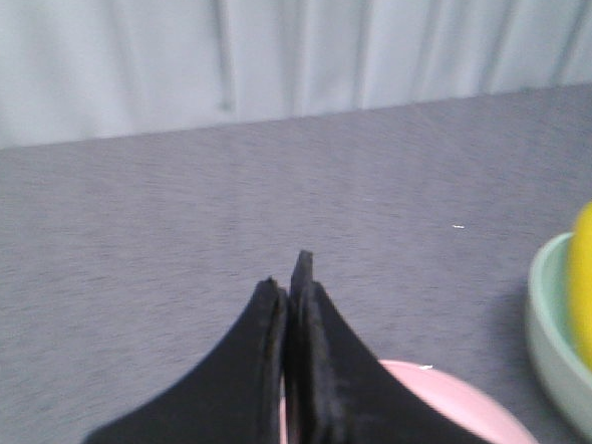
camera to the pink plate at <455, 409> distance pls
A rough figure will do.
359 mm
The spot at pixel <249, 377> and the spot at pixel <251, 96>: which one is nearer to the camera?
The spot at pixel <249, 377>
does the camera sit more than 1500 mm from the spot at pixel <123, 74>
No
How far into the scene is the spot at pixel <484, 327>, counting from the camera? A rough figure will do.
435 mm
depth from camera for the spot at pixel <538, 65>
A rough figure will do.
766 mm
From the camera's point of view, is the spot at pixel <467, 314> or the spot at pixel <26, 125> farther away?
The spot at pixel <26, 125>
